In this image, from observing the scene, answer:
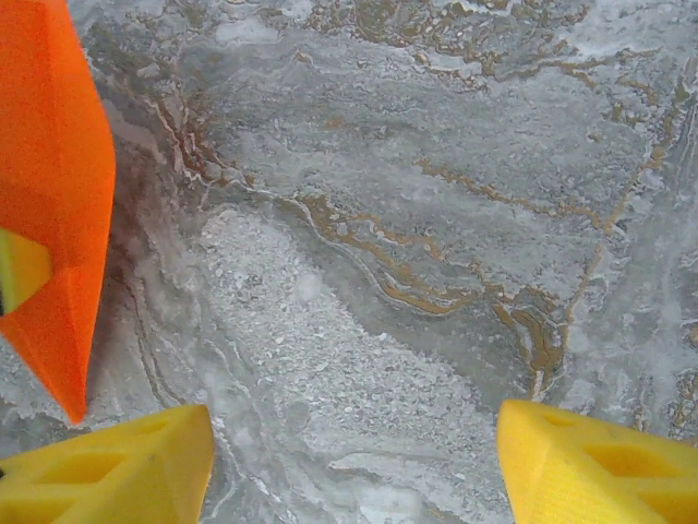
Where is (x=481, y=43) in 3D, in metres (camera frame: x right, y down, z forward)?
(0.054, -0.090, 0.173)

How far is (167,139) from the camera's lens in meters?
0.225

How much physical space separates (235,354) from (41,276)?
0.317 feet

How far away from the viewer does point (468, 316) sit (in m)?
0.162

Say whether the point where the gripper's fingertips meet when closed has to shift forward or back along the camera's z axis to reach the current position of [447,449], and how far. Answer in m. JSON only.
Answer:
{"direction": "forward", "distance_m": 0.065}

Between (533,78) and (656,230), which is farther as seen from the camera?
(533,78)

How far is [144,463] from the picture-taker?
0.067 meters

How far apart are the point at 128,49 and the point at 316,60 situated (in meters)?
0.125

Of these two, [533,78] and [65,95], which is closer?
[533,78]

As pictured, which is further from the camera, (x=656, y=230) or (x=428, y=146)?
(x=428, y=146)

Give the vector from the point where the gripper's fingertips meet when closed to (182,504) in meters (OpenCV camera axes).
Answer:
(-0.033, 0.010, -0.014)

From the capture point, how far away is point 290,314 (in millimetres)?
188

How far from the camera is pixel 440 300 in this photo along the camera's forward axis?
16.6cm

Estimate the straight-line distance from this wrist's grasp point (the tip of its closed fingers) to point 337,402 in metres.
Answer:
0.085

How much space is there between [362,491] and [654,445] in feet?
0.406

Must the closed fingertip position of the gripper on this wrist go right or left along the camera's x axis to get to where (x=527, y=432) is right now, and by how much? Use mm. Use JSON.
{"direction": "right", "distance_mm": 32}

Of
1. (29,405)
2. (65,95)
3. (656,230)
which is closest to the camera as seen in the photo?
(656,230)

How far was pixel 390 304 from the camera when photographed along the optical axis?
17.3 cm

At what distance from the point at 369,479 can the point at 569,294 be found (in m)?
0.104

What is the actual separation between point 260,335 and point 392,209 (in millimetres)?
81

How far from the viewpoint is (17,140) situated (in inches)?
8.28

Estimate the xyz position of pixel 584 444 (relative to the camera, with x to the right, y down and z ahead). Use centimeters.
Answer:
(3.9, 3.0, 7.0)

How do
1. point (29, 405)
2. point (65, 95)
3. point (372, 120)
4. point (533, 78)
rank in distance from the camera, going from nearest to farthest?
point (533, 78)
point (372, 120)
point (65, 95)
point (29, 405)

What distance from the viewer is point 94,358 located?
22.5cm

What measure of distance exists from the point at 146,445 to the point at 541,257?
138 millimetres

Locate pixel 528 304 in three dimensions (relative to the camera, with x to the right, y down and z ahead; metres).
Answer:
(0.065, 0.015, 0.155)

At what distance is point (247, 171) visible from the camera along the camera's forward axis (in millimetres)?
205
